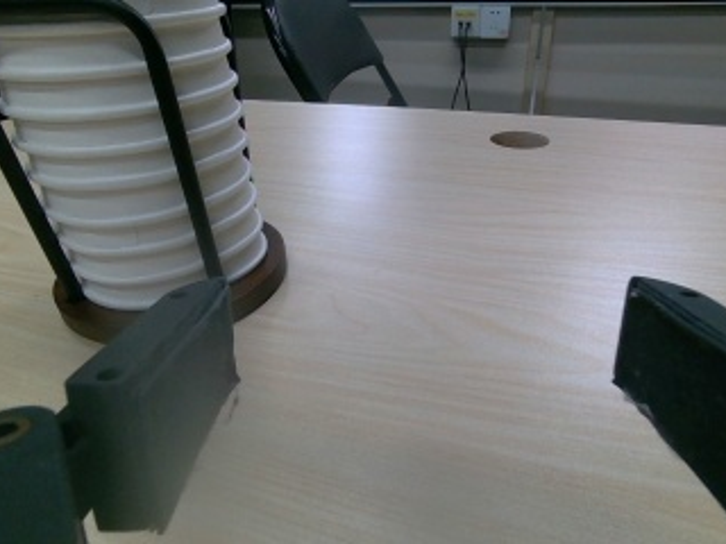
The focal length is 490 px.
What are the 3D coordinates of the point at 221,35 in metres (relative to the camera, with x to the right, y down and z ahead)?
(-0.054, -0.091, 0.190)

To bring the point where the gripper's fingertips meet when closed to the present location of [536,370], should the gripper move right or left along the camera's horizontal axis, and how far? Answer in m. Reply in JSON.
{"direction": "right", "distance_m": 0.052}

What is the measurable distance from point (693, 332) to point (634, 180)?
297 millimetres

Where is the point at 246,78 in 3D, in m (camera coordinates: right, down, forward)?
(-0.425, -0.710, 1.816)

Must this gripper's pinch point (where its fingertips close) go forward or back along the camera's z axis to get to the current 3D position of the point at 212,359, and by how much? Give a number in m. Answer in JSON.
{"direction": "back", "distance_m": 0.022}

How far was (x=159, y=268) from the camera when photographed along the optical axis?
0.201 metres

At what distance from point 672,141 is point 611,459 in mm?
345

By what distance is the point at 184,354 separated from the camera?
79 millimetres

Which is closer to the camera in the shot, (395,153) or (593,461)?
(593,461)

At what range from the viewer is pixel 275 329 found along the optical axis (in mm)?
213

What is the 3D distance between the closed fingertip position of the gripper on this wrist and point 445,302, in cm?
11.3

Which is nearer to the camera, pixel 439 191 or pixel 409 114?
pixel 439 191

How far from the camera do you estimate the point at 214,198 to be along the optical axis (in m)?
0.200

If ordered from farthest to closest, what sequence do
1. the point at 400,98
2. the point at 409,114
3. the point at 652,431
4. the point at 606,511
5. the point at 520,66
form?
1. the point at 520,66
2. the point at 400,98
3. the point at 409,114
4. the point at 652,431
5. the point at 606,511

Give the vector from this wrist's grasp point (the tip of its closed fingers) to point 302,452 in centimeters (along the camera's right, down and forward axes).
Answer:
(-3.2, 5.1, 4.6)

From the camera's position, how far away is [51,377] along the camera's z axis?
195 millimetres

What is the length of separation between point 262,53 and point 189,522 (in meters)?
1.843

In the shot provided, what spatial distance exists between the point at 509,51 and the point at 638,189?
1295 mm

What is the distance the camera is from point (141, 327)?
80 millimetres

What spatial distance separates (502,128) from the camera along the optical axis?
17.57 inches

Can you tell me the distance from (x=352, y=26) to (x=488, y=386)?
1019 mm

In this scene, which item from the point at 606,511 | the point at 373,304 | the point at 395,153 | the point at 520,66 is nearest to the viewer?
the point at 606,511

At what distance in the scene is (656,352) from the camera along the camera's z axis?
85 millimetres

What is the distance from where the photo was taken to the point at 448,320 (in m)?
0.211

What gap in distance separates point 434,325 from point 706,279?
13.4 cm

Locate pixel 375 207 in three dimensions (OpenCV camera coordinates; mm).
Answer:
(8, -41, 311)

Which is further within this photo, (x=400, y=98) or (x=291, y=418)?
(x=400, y=98)
